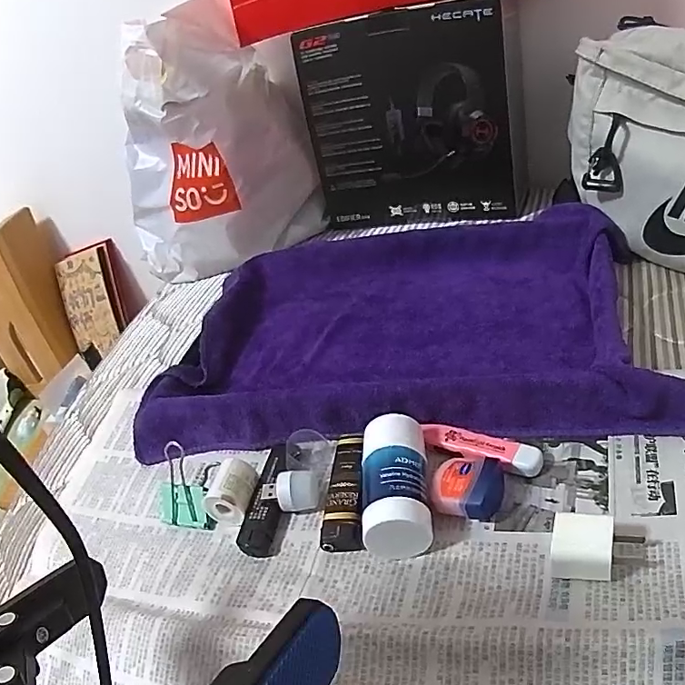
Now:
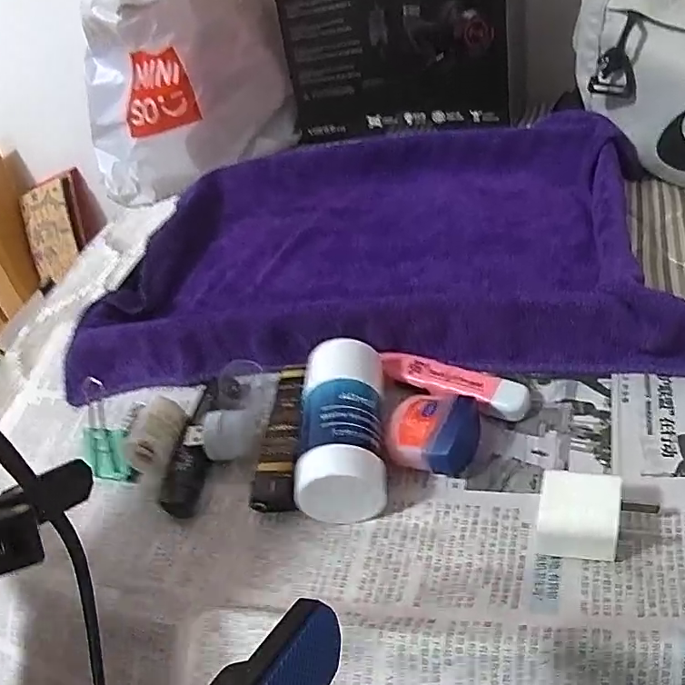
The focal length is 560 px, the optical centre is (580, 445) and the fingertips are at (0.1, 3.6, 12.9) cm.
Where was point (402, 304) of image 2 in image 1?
[436, 386]
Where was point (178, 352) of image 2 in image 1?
[246, 422]
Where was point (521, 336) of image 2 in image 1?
[532, 409]
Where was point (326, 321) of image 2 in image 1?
[374, 399]
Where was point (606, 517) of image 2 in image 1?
[603, 547]
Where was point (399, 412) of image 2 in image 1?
[440, 472]
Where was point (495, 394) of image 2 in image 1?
[515, 456]
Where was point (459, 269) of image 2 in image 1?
[478, 352]
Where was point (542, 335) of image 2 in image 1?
[549, 408]
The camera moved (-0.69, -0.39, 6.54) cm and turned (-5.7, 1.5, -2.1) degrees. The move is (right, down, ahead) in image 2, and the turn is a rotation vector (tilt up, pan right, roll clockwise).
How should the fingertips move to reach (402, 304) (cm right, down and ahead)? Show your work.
Match in image 1: (436, 386)
Lens distortion: too large to triangulate
Depth by eye ~ 23.9 cm
Right of the camera ~ -8.0 cm
Down from the camera ~ -6.4 cm
From the fingertips = (right, down, depth) - fingertips = (-8.0, -6.4, 23.9) - (0.1, 3.6, 12.9) = (-8.1, -10.0, 11.0) cm
Is that point where the fingertips would close? no
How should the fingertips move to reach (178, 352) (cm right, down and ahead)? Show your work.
Match in image 1: (246, 422)
Lens distortion: too large to triangulate
Depth by eye ~ 24.4 cm
Right of the camera ~ -21.9 cm
Down from the camera ~ -5.1 cm
From the fingertips = (right, down, depth) - fingertips = (-21.9, -5.1, 24.4) - (0.1, 3.6, 12.9) = (-22.0, -8.7, 11.5) cm
Is that point where the fingertips would close? no
